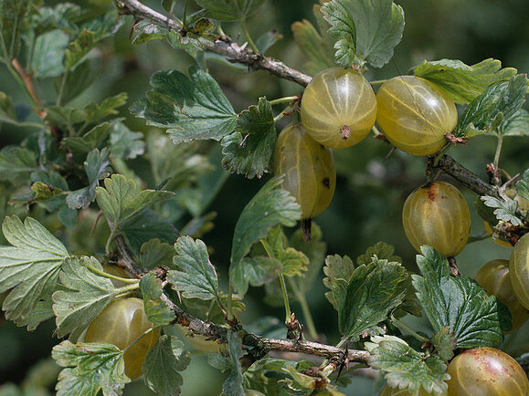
Question: What's the range from the camera to the green leaf seen at (17,267)? (in centimeters) Digits only.
Answer: 21

